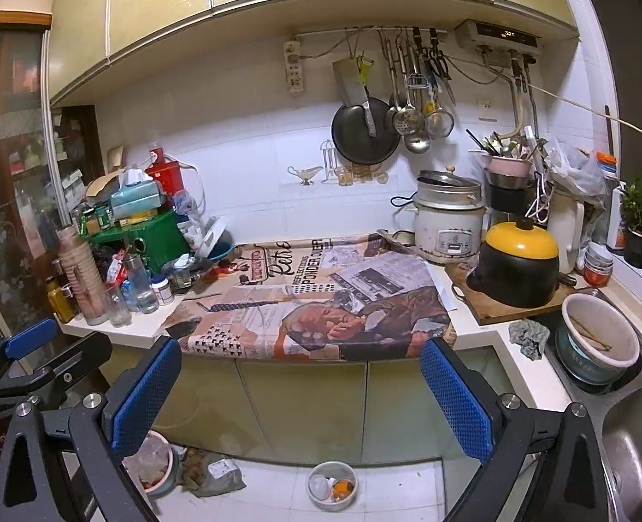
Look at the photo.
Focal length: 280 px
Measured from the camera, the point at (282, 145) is 37.6 inches away.
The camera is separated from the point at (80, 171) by 36.1 inches.
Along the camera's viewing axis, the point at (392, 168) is 38.0 inches out.
